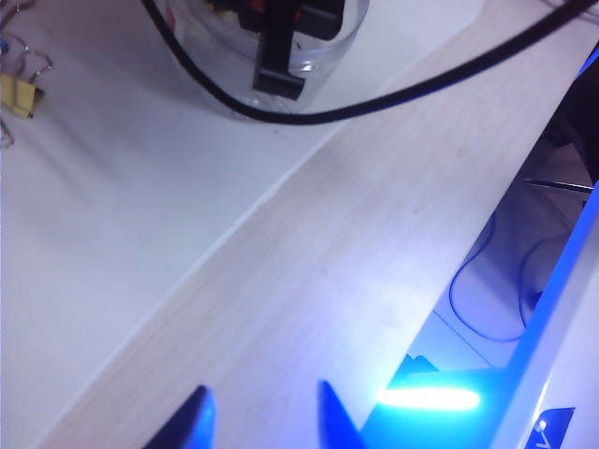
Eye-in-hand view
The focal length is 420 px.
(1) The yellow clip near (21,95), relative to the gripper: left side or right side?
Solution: Left.
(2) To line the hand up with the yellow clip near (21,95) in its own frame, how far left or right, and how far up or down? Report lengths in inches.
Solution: Left 5.1 inches; up 1.4 inches.
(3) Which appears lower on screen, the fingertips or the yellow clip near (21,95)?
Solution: The fingertips.
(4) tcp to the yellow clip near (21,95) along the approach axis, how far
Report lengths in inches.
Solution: Approximately 5.7 inches.
